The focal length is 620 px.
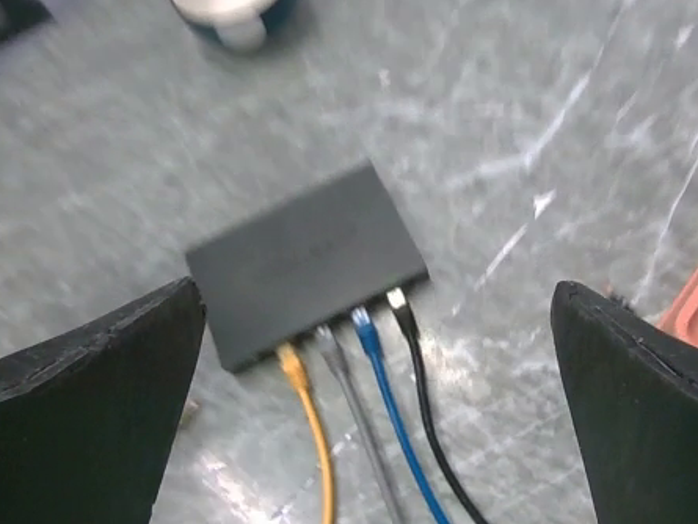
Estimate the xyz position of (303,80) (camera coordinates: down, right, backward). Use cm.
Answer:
(-16.1, -4.0, -54.4)

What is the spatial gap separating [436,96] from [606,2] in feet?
0.570

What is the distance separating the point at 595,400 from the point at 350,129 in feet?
1.391

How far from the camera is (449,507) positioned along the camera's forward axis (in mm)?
400

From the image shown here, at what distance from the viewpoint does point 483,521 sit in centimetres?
38.9

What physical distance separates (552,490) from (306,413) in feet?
0.558

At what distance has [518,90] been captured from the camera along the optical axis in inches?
19.51

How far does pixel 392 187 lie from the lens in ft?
1.602

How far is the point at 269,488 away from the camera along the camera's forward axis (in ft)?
1.405

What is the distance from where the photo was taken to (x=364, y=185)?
0.465m

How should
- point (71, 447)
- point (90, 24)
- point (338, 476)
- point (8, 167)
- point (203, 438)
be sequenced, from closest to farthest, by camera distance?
1. point (71, 447)
2. point (338, 476)
3. point (203, 438)
4. point (8, 167)
5. point (90, 24)

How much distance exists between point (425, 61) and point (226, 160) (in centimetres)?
19.2

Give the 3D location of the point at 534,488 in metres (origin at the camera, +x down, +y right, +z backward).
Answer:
(0.143, 0.118, -0.392)

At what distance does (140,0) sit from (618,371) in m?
0.646

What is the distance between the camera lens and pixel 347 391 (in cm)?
43.4

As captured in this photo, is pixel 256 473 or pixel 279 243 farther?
pixel 279 243

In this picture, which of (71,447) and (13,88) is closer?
(71,447)

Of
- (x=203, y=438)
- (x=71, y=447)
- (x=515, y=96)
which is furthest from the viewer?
(x=515, y=96)

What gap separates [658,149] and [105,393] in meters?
0.455

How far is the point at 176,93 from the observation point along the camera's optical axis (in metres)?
0.569

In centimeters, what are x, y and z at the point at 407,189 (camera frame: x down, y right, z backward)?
(-5.8, 4.6, -48.5)

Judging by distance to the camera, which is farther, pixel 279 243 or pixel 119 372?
pixel 279 243

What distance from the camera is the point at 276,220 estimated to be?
18.51 inches
